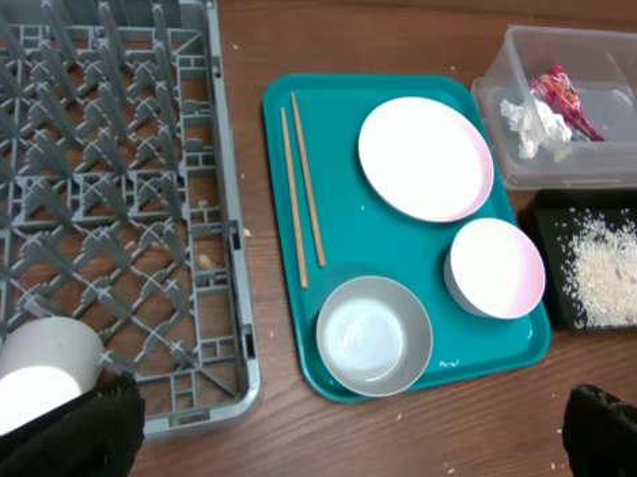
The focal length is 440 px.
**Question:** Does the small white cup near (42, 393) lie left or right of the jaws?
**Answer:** Left

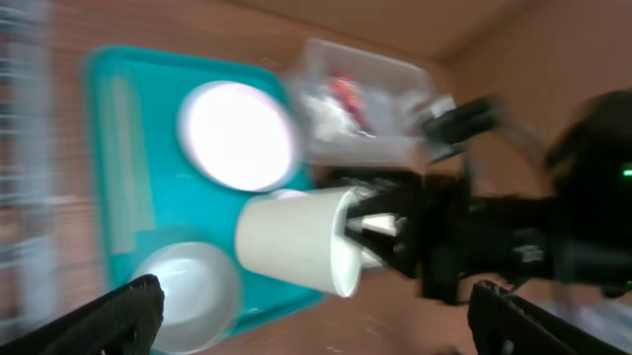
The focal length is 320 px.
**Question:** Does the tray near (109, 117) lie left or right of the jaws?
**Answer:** Left

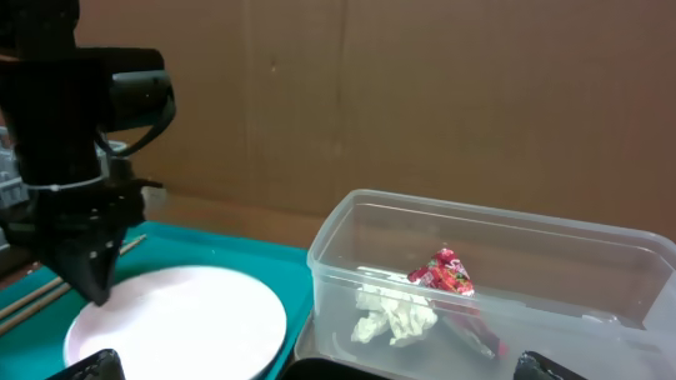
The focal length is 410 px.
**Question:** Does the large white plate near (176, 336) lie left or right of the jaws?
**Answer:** Left

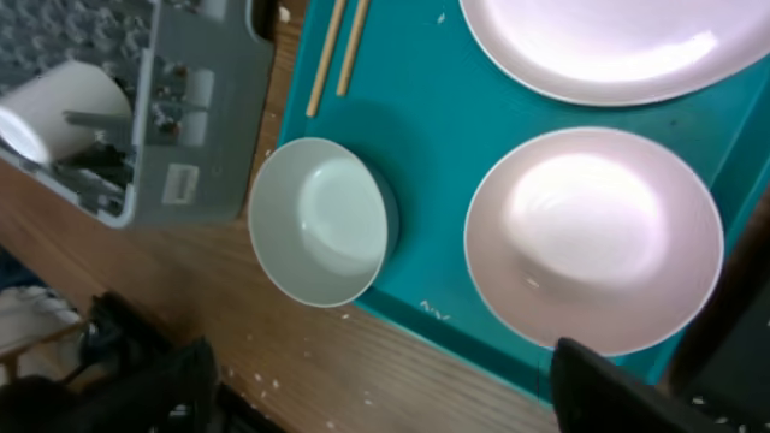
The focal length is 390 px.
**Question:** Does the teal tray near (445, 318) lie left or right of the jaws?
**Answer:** Right

